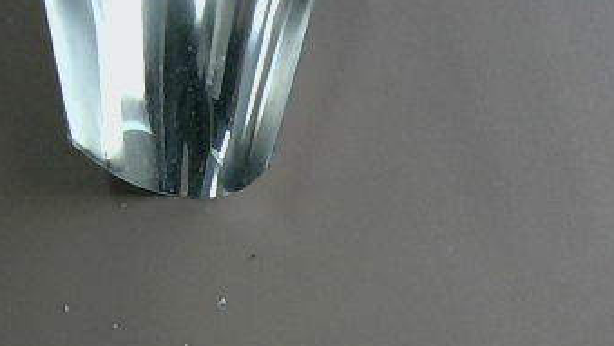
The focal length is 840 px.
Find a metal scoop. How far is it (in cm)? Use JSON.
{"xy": [178, 29], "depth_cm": 28.3}
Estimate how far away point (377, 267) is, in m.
0.315
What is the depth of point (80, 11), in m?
0.275
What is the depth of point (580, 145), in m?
0.319
